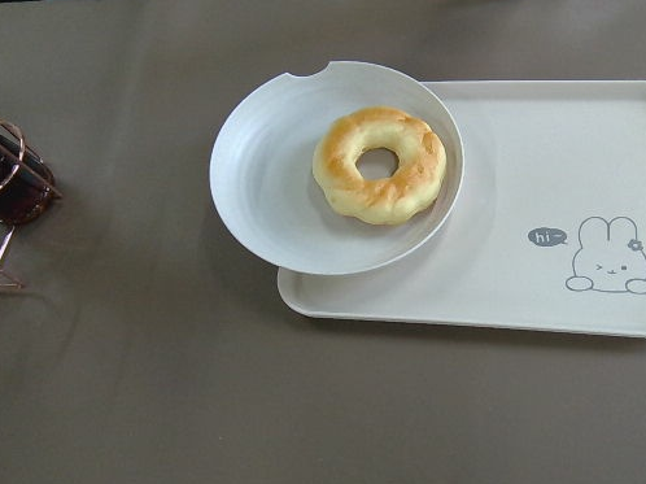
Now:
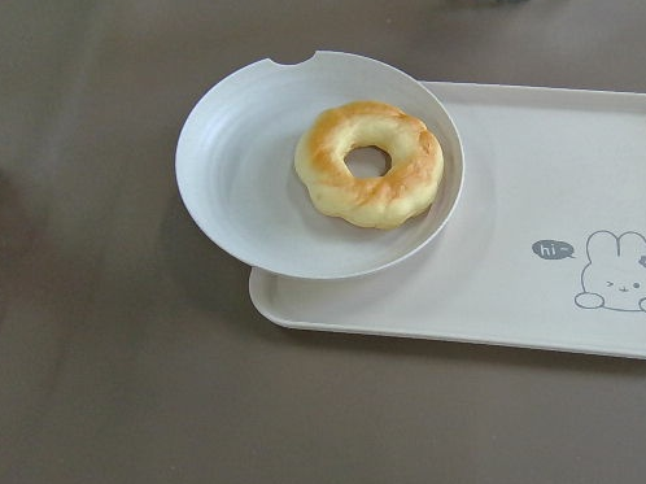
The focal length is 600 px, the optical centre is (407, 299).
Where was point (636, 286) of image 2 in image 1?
[623, 268]
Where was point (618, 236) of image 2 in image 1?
[608, 222]
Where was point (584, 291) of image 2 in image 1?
[575, 275]
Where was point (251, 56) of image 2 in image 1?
[272, 70]
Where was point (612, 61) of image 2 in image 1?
[611, 48]
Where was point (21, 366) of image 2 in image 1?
[95, 356]
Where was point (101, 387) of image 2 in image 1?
[160, 372]
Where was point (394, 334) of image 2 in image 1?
[403, 320]
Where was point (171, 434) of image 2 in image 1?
[219, 410]
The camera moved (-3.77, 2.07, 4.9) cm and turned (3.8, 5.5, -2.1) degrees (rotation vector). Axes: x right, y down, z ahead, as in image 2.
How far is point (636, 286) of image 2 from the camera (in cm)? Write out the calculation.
Match in image 1: (623, 268)
Lens distortion: small
Without the rotation = (623, 268) rotated by (-3.8, -5.5, 2.1) degrees = (560, 315)
Shift in x = 560 - 636 = -76 px
Pixels from centre = 560 - 407 = 153 px
Depth = (focal length × move right - pixels from centre × move ahead) / shift = (600 × (-3.77) - 153 × 4.9) / (-76) = (-2262 - 749.7) / (-76) = -3011.7 / (-76) = 39.6 cm
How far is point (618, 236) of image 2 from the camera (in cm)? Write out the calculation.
Match in image 1: (608, 222)
Lens distortion: small
Without the rotation = (608, 222) rotated by (-3.8, -5.5, 2.1) degrees = (547, 270)
Shift in x = 547 - 618 = -71 px
Pixels from centre = 547 - 407 = 140 px
Depth = (focal length × move right - pixels from centre × move ahead) / shift = (600 × (-3.77) - 140 × 4.9) / (-71) = (-2262 - 686) / (-71) = -2948 / (-71) = 41.5 cm
